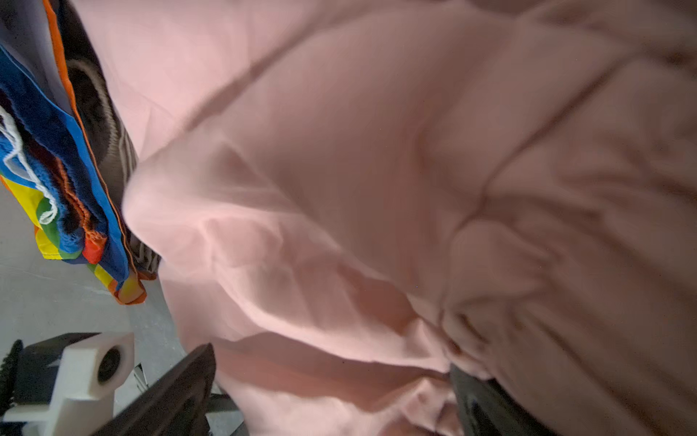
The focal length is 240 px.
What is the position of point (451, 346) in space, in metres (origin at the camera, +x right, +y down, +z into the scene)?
(0.047, 0.049, 0.099)

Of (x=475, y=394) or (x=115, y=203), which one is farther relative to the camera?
(x=115, y=203)

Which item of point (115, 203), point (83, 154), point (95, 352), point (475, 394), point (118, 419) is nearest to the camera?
point (118, 419)

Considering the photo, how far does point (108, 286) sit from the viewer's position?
29.5 cm

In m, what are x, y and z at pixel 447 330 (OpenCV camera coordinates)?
(0.046, 0.044, 0.101)

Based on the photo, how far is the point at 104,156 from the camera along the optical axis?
244 mm

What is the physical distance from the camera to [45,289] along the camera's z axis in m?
0.445

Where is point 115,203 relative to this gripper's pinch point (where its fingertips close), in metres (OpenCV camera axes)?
(-0.227, -0.064, 0.160)

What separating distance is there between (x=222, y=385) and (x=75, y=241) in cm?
23.7

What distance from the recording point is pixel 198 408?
7.7 cm

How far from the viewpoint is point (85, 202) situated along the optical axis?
24.1 cm

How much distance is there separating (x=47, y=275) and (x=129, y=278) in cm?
34.2

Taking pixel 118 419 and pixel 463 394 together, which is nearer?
pixel 118 419

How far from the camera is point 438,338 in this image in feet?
0.335

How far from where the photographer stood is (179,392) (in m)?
0.069

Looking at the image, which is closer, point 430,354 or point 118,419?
point 118,419

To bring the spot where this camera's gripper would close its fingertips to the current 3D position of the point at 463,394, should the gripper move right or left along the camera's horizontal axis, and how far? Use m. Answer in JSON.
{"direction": "right", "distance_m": 0.049}

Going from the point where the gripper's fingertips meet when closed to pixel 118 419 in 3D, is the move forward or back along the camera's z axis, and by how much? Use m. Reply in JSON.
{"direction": "back", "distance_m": 0.038}

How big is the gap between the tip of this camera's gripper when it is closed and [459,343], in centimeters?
5.0

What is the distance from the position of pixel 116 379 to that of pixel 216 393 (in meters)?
0.064

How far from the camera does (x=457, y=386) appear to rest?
3.69 inches

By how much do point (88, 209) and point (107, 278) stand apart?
0.112 meters

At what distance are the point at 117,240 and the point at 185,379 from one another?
0.267m

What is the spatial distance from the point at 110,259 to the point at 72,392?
202mm

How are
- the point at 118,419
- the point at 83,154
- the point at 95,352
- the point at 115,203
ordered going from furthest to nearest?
1. the point at 115,203
2. the point at 83,154
3. the point at 95,352
4. the point at 118,419

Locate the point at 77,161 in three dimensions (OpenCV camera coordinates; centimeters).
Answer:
(-24.5, -5.1, 23.2)

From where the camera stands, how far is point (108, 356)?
0.162 metres
